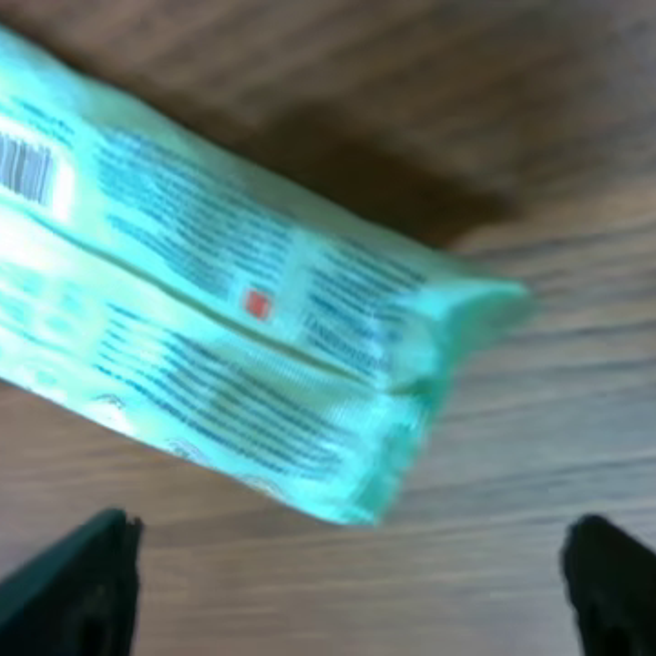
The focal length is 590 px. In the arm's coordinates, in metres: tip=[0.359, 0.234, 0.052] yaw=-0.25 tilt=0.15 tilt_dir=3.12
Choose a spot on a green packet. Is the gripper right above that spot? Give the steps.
Green packet: pixel (157, 283)
Spot straight below the gripper: (391, 421)
Offset right in the picture ≈ -0.049 m
Offset up in the picture ≈ 0.028 m
Picture right, in the arm's axes = (cos(yaw), sin(yaw)) = (cos(-0.25), sin(-0.25)) = (0.969, -0.247)
Picture up, in the arm's axes = (-sin(yaw), cos(yaw)) = (0.247, 0.969)
Move = offset right * picture right + offset up * picture up = -0.049 * (0.969, -0.247) + 0.028 * (0.247, 0.969) = (-0.041, 0.039) m
New position = tip + move = (0.359, 0.234) + (-0.041, 0.039) = (0.318, 0.273) m
Length of the move = sqrt((-0.041)^2 + 0.039^2) = 0.057 m
Lined up (within 0.02 m)? 0.057 >= 0.02, so no
